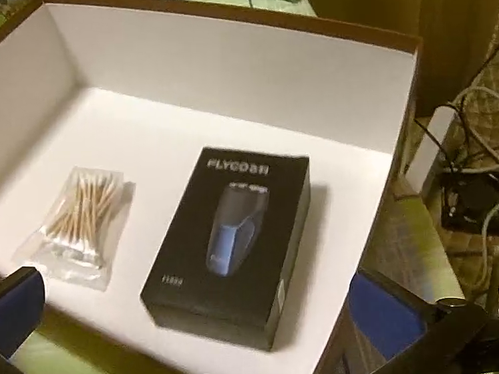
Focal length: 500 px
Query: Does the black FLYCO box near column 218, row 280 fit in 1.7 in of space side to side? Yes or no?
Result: No.
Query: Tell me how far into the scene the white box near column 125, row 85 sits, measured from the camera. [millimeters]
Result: 476 mm.
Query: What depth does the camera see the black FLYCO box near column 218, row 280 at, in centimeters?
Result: 28.6 cm.
